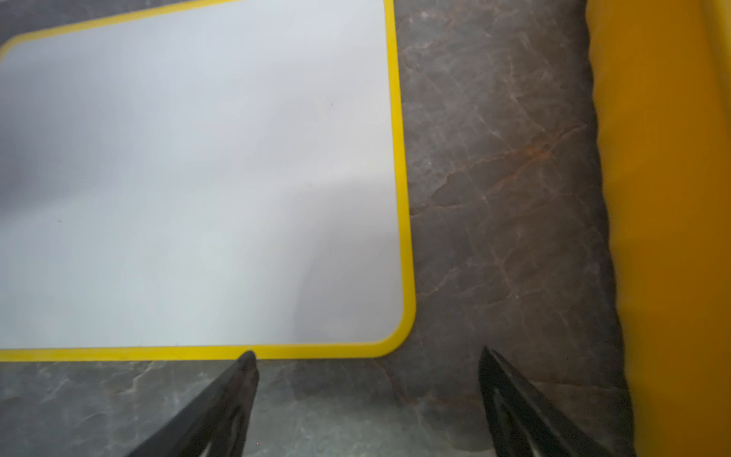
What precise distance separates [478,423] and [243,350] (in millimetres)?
107

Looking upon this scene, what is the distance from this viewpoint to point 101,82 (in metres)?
0.171

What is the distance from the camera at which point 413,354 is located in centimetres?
11.3

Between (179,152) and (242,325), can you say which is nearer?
(242,325)

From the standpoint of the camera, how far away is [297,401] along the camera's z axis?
0.115m

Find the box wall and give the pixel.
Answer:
[664, 198]

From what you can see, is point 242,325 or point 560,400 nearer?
point 560,400

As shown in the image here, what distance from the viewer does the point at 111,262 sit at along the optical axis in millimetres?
140

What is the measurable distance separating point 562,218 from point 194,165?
0.194 m

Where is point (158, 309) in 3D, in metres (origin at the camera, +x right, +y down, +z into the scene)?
(-0.106, 0.041, 0.131)

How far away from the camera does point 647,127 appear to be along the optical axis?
0.087 meters

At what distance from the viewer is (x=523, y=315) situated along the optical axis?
11.2 centimetres

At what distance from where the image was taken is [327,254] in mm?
126

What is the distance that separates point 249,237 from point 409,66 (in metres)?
0.126

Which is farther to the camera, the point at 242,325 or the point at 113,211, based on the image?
the point at 113,211

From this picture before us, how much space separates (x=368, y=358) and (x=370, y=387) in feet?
0.035

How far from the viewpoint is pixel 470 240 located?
0.121 metres

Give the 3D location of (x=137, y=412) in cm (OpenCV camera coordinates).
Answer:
(-11.1, 8.5, 12.3)
